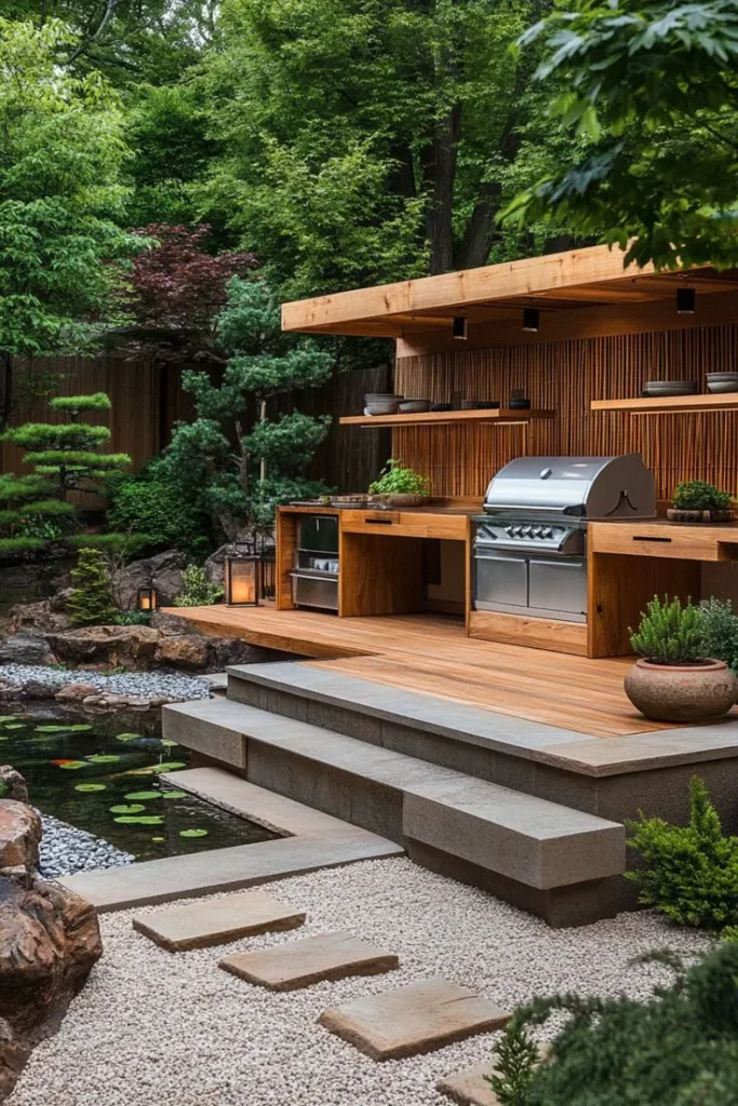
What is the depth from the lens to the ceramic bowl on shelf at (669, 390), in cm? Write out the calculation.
Edges: (642, 389), (697, 388)
Real size parallel to the image plane ~ 33.4 cm
Size in pixels = sqrt((697 - 642)**2 + (389 - 388)**2) = 55 px
Focal length ~ 1290 px
Distance from the camera = focal length * real size / size in pixels = 1290 * 33.4 / 55 = 783.4 cm
